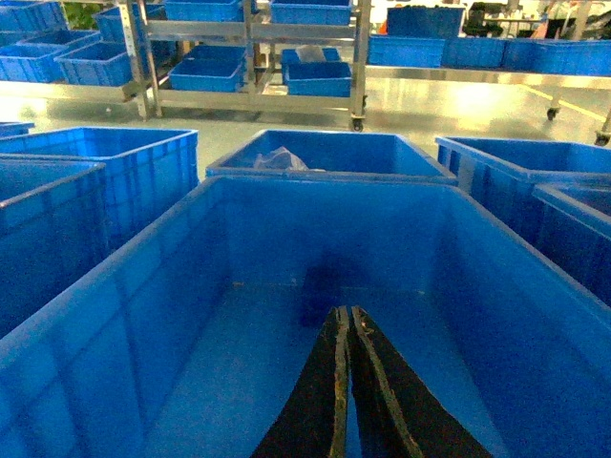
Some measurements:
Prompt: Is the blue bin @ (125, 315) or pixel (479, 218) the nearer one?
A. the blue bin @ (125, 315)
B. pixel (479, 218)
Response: A

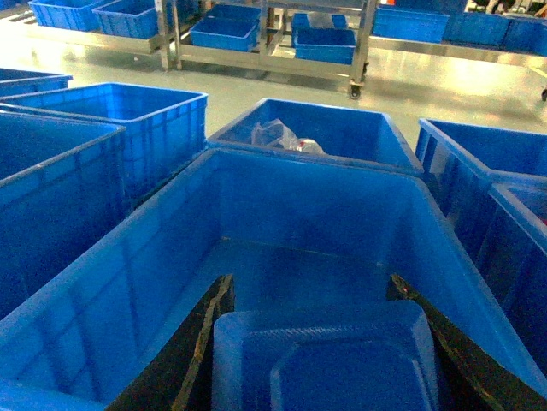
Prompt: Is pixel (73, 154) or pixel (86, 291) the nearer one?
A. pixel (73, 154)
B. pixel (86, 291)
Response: B

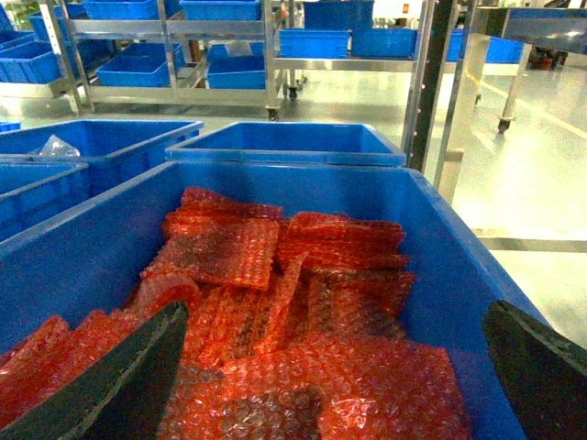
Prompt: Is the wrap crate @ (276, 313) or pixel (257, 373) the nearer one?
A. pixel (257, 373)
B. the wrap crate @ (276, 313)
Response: A

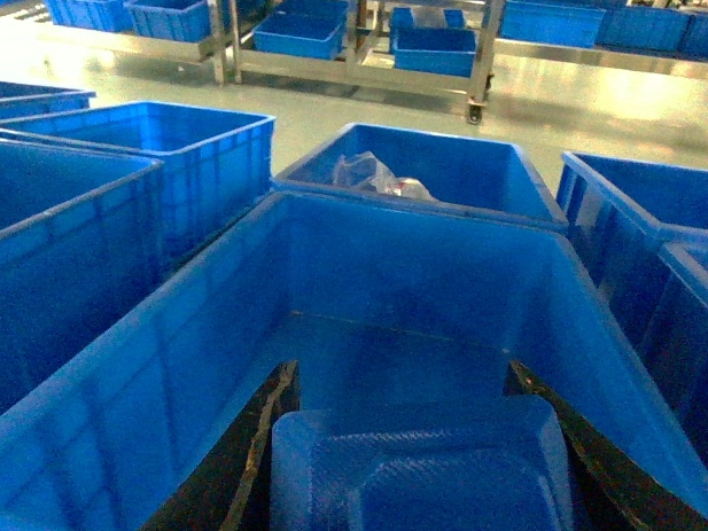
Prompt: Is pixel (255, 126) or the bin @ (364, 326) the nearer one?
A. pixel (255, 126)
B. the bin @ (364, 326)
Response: B

